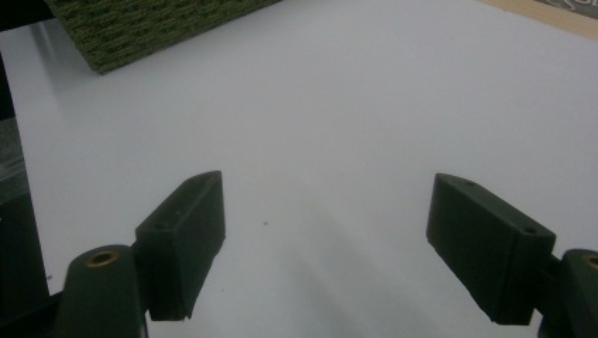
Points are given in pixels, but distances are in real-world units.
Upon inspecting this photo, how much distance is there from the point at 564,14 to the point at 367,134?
1.083ft

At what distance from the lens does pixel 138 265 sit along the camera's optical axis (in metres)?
0.067

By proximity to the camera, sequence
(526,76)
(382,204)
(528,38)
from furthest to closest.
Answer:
(528,38) → (526,76) → (382,204)

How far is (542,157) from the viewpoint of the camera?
8.73 inches

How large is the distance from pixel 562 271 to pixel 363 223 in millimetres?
137

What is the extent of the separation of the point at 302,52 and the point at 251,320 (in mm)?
263

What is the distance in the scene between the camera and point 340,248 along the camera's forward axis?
0.189 metres

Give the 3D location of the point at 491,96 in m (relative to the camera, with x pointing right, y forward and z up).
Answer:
(0.168, 0.266, 0.063)

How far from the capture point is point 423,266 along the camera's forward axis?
17.9 centimetres

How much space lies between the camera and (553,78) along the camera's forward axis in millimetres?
275

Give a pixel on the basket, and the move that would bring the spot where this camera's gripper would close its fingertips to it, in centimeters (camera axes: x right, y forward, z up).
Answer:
(147, 27), offset (-17.1, 21.3, 15.8)

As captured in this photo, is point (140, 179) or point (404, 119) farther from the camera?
point (404, 119)

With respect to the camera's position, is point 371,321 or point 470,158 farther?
point 470,158

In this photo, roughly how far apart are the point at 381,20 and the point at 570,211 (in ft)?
0.891

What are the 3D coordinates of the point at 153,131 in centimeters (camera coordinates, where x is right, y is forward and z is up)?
(-12.7, 26.7, 3.2)

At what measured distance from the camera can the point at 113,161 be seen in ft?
0.817

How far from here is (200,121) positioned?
270mm

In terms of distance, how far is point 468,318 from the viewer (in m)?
0.160
